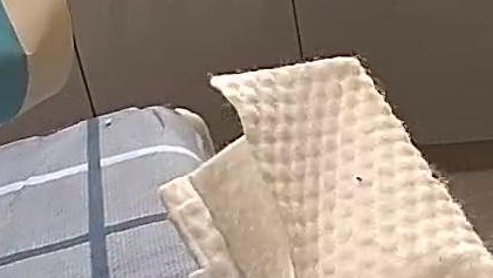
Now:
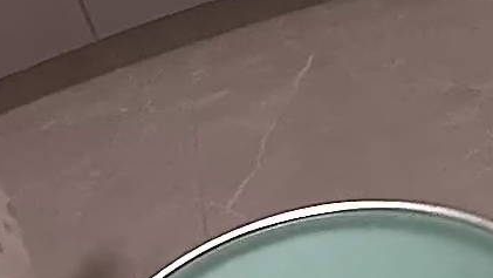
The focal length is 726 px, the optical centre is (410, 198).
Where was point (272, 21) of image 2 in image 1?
[476, 173]
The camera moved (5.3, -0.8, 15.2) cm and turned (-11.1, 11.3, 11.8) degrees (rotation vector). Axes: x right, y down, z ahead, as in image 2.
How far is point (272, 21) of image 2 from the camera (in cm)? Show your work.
Match in image 1: (476, 173)
Lens distortion: too large to triangulate
Estimated depth ~ 119.1 cm
